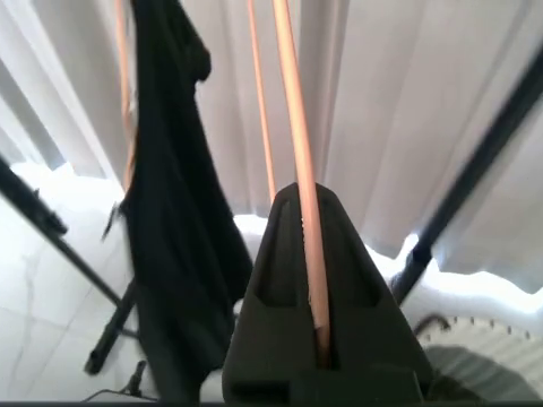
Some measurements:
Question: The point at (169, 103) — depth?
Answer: 41.1 centimeters

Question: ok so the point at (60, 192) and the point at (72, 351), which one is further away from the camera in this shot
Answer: the point at (60, 192)

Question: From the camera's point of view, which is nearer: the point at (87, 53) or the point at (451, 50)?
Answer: the point at (451, 50)

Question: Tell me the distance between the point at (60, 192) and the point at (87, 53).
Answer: 62.8 centimeters

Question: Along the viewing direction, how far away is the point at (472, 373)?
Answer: 88.6 centimeters

